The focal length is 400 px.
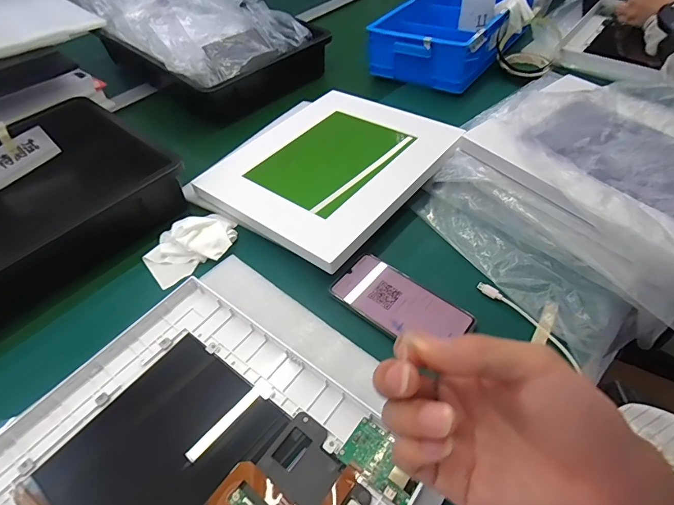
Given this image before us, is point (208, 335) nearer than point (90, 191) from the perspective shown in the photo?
Yes

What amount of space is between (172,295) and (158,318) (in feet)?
0.095

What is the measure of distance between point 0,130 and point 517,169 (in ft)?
2.308

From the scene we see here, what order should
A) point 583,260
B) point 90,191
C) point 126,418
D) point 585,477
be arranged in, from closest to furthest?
point 585,477 < point 583,260 < point 90,191 < point 126,418

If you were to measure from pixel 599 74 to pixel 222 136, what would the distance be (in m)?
0.720

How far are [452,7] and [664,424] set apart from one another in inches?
32.11

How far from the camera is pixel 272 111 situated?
83.7 centimetres

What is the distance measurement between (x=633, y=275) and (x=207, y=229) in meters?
0.473

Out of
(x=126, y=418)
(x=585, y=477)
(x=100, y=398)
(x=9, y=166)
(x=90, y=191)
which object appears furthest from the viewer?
(x=126, y=418)

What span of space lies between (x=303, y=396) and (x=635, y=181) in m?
0.435

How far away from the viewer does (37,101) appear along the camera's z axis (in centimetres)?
67.0

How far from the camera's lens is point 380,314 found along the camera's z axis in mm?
425

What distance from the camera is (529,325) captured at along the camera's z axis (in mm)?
415

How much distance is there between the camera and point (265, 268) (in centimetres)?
47.5

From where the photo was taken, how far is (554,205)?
461 millimetres

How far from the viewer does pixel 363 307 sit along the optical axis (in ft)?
1.425

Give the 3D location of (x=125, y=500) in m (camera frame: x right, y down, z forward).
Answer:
(-0.375, 0.442, 0.728)

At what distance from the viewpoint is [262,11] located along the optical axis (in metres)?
0.744

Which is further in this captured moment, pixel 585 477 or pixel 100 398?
pixel 100 398

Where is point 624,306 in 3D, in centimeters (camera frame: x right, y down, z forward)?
(29.9, 5.6, 41.5)

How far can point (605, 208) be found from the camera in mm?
395

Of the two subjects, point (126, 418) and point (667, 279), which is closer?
point (667, 279)

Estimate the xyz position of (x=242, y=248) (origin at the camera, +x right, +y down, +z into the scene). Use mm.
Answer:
(-115, -5, 499)
